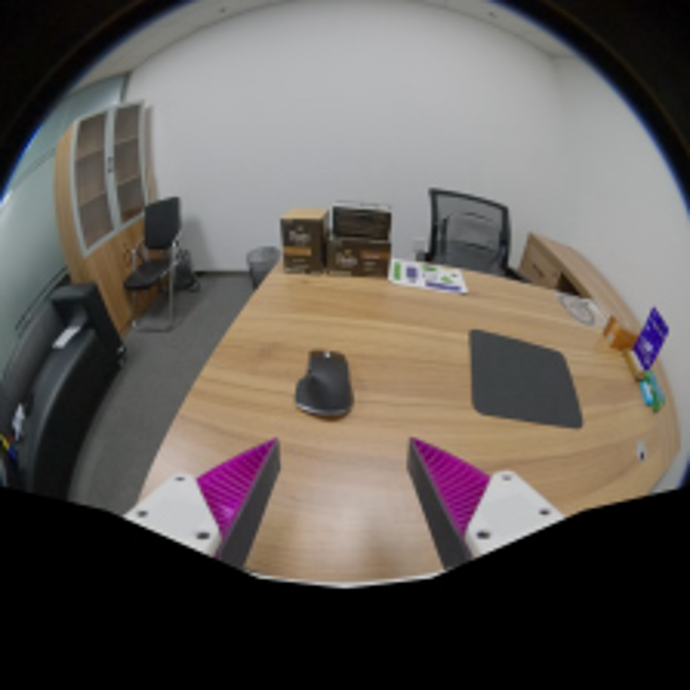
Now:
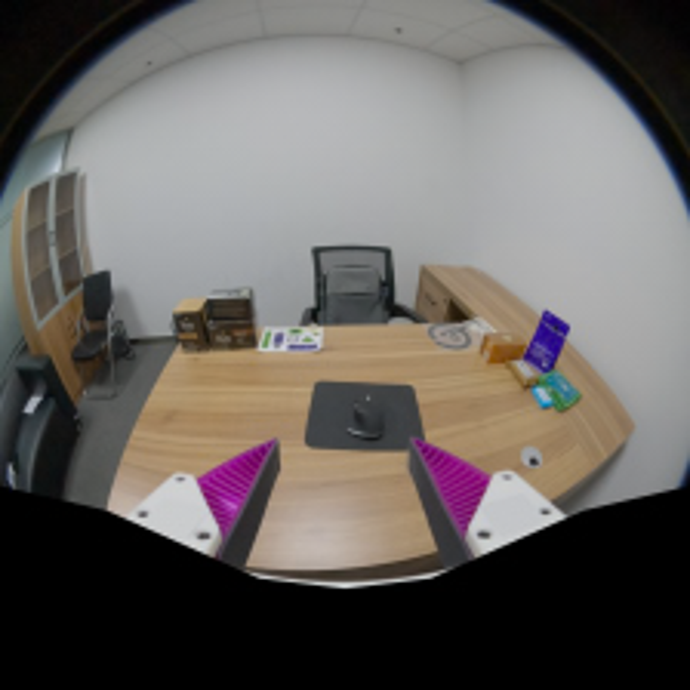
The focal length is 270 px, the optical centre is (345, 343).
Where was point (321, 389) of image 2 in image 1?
[478, 339]
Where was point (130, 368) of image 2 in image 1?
[193, 300]
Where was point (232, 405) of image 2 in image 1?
[366, 343]
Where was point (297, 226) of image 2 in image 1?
[401, 169]
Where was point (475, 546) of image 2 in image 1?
on the gripper
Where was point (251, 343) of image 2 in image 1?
[381, 271]
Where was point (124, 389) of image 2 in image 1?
[183, 322]
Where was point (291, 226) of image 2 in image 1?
[394, 168]
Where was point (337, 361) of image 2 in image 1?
[485, 310]
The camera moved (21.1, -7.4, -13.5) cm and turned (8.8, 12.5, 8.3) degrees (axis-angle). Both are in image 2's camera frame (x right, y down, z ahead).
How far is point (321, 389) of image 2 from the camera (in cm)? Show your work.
In image 1: (478, 339)
Lens distortion: too large to triangulate
Depth by eye ≈ 65.9 cm
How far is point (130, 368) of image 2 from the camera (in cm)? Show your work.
In image 1: (193, 300)
Lens distortion: too large to triangulate
Depth by eye ≈ 172.1 cm
